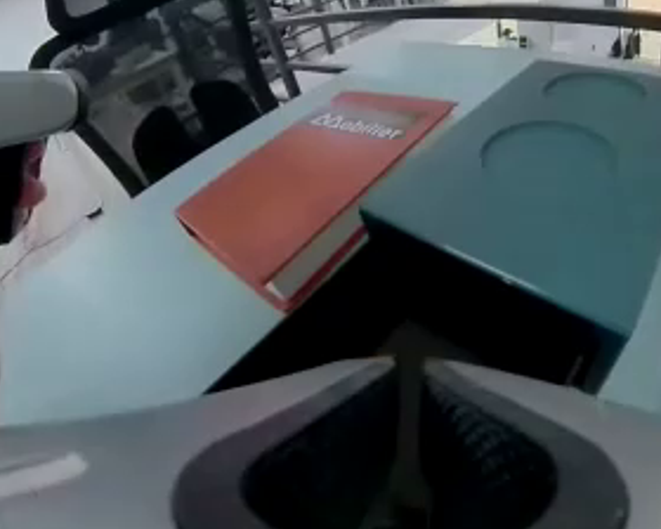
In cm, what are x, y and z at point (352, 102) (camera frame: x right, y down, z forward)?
(2.1, -18.5, 38.3)

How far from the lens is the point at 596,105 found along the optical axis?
0.604ft

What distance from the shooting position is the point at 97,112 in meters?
0.689

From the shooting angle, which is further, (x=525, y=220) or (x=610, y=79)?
(x=610, y=79)

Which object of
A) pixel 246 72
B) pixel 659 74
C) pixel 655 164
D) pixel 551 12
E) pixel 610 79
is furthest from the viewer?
pixel 246 72

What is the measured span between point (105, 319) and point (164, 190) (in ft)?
0.691

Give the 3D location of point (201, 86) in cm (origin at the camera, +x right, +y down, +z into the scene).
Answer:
(-32.4, -40.8, 78.5)

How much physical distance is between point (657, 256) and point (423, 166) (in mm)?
136

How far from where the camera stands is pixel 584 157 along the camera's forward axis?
0.159m

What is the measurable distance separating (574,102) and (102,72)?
87.3cm

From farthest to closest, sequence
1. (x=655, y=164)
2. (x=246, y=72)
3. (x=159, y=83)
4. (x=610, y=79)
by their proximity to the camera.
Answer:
(x=246, y=72) > (x=159, y=83) > (x=610, y=79) > (x=655, y=164)

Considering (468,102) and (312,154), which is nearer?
(312,154)

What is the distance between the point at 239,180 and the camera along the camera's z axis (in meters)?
0.341

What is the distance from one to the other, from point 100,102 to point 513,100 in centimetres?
82.1

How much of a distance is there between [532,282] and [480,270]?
23 millimetres

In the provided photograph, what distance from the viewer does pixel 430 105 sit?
1.053 feet

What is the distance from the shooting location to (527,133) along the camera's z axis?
0.624 feet

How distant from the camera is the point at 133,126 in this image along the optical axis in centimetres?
73.8

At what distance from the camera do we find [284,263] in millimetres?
240

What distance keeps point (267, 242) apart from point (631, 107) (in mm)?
276

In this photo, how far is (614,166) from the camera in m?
0.146

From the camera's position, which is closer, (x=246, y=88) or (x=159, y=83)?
(x=159, y=83)

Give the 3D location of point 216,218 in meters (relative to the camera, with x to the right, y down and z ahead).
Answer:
(-0.099, -0.037, 0.309)
